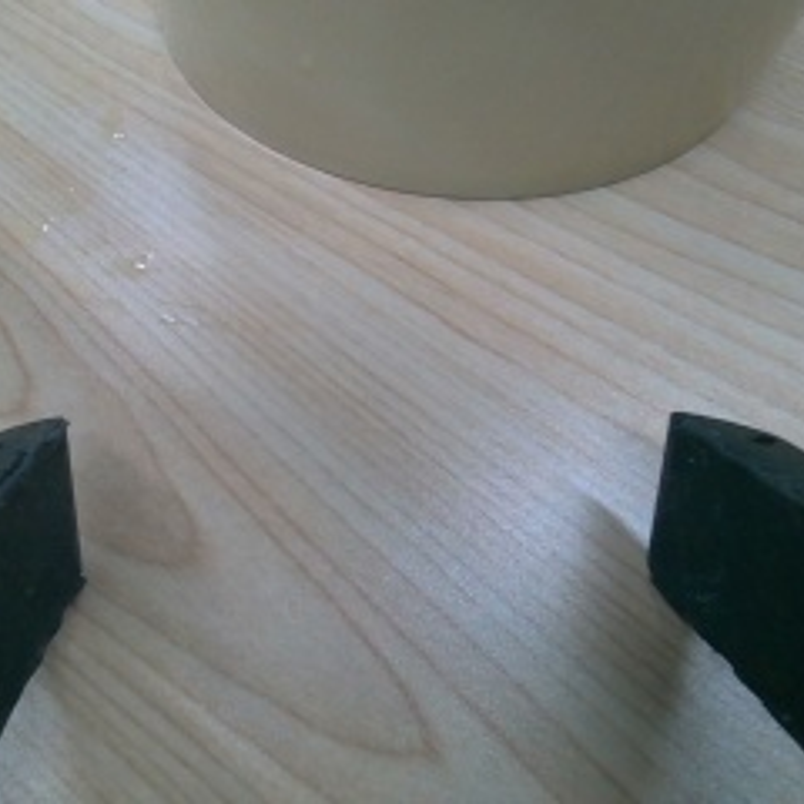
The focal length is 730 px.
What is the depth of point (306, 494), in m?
0.106
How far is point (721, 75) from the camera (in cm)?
12.4
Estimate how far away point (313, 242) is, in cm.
12.9
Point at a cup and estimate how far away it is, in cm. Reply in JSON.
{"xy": [463, 98], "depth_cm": 11.5}
